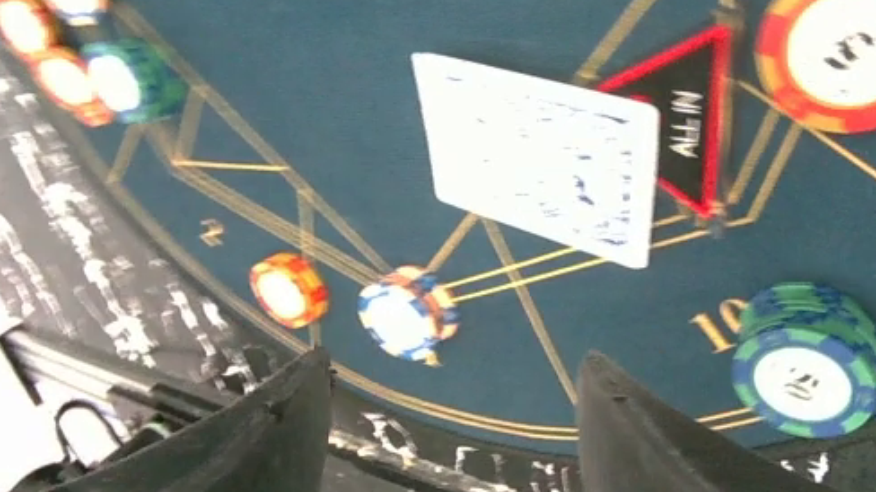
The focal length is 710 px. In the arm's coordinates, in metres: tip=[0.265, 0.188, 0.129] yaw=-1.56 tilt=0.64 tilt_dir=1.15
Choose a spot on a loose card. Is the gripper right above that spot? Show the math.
Loose card: pixel (539, 157)
Where the gripper would land: (645, 173)
Error right in the picture ≈ -0.039 m
Error up in the picture ≈ -0.006 m (as if seen from straight overhead; perspective puts the point's pixel above the landing spot)
Picture right, in the arm's axes = (cos(yaw), sin(yaw)) = (cos(-1.56), sin(-1.56)) = (0.011, -1.000)
Picture up, in the arm's axes = (-sin(yaw), cos(yaw)) = (1.000, 0.011)
Move = error right × picture right + error up × picture up = -0.039 × (0.011, -1.000) + (-0.006) × (1.000, 0.011) = (-0.006, 0.039) m
New position = tip + move = (0.265, 0.188) + (-0.006, 0.039) = (0.259, 0.227) m
Length of the move = √((-0.006)² + 0.039²) = 0.039 m
Lined up (within 0.02 m)? 0.039 ≥ 0.02, so no
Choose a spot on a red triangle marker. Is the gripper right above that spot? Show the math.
Red triangle marker: pixel (686, 124)
Where the gripper would land: (645, 173)
Error right in the picture ≈ 0.010 m
Error up in the picture ≈ 0.019 m
Picture right, in the arm's axes = (cos(yaw), sin(yaw)) = (cos(-1.56), sin(-1.56)) = (0.011, -1.000)
Picture up, in the arm's axes = (-sin(yaw), cos(yaw)) = (1.000, 0.011)
Move = error right × picture right + error up × picture up = 0.010 × (0.011, -1.000) + 0.019 × (1.000, 0.011) = (0.019, -0.010) m
New position = tip + move = (0.265, 0.188) + (0.019, -0.010) = (0.284, 0.178) m
Length of the move = √(0.019² + (-0.010)²) = 0.021 m
Lined up (within 0.02 m)? 0.021 ≥ 0.02, so no
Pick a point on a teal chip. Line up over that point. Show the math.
Teal chip: pixel (808, 358)
Where the gripper would land: (645, 173)
Error right in the picture ≈ 0.063 m
Error up in the picture ≈ -0.035 m
Picture right, in the arm's axes = (cos(yaw), sin(yaw)) = (cos(-1.56), sin(-1.56)) = (0.011, -1.000)
Picture up, in the arm's axes = (-sin(yaw), cos(yaw)) = (1.000, 0.011)
Move = error right × picture right + error up × picture up = 0.063 × (0.011, -1.000) + (-0.035) × (1.000, 0.011) = (-0.034, -0.063) m
New position = tip + move = (0.265, 0.188) + (-0.034, -0.063) = (0.231, 0.125) m
Length of the move = √((-0.034)² + (-0.063)²) = 0.072 m
Lined up to begin with (within 0.02 m)? 0.072 ≥ 0.02, so no
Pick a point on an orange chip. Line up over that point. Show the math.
Orange chip: pixel (862, 35)
Where the gripper would land: (645, 173)
Error right in the picture ≈ 0.050 m
Error up in the picture ≈ 0.055 m
Picture right, in the arm's axes = (cos(yaw), sin(yaw)) = (cos(-1.56), sin(-1.56)) = (0.011, -1.000)
Picture up, in the arm's axes = (-sin(yaw), cos(yaw)) = (1.000, 0.011)
Move = error right × picture right + error up × picture up = 0.050 × (0.011, -1.000) + 0.055 × (1.000, 0.011) = (0.056, -0.049) m
New position = tip + move = (0.265, 0.188) + (0.056, -0.049) = (0.321, 0.139) m
Length of the move = √(0.056² + (-0.049)²) = 0.074 m
Lined up to begin with (within 0.02 m)? 0.074 ≥ 0.02, so no
